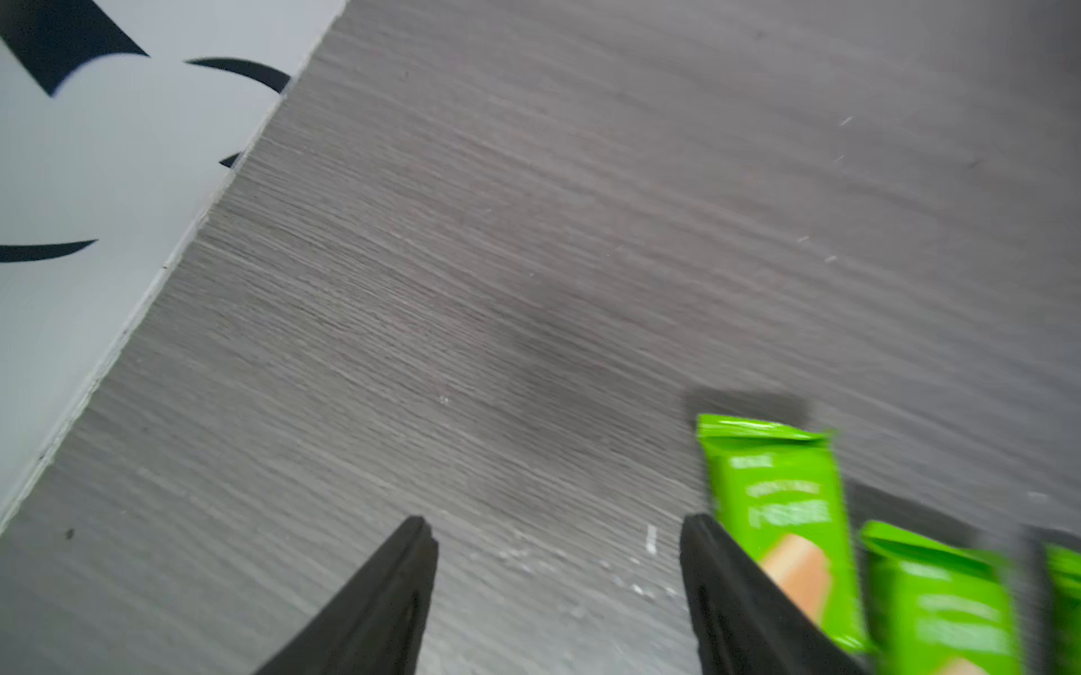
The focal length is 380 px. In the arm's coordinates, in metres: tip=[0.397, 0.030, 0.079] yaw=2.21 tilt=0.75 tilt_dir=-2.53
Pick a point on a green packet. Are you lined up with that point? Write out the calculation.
Green packet: at (778, 498)
Going straight down, the gripper lands at: (541, 504)
Offset right in the image ≈ 0.092 m
Offset up in the image ≈ 0.003 m
Image right, in the arm's axes = (cos(yaw), sin(yaw)) = (cos(2.21), sin(2.21)) = (-0.597, 0.803)
Image up, in the arm's axes = (-sin(yaw), cos(yaw)) = (-0.803, -0.597)
Move = offset right × image right + offset up × image up = 0.092 × (-0.597, 0.803) + 0.003 × (-0.803, -0.597) = (-0.057, 0.072) m
New position = tip + move = (0.397, 0.030) + (-0.057, 0.072) = (0.340, 0.102) m
Length of the move = √((-0.057)² + 0.072²) = 0.092 m
Lined up (within 0.02 m)? 0.092 ≥ 0.02, so no
